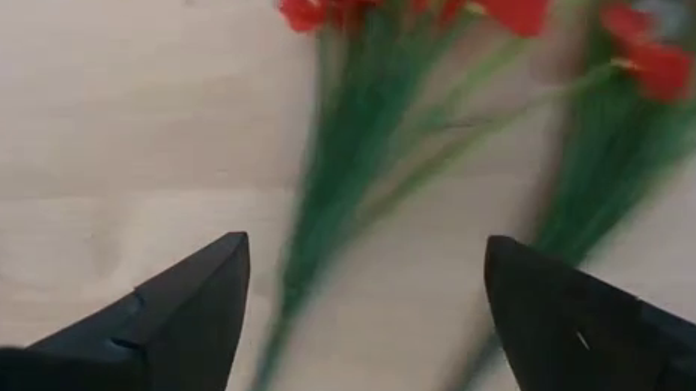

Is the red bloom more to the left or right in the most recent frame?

Right

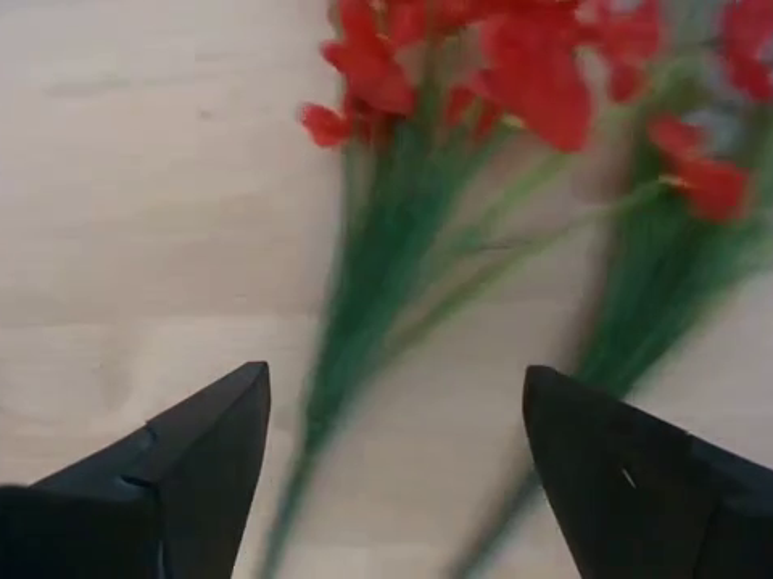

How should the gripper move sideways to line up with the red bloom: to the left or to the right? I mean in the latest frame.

Right

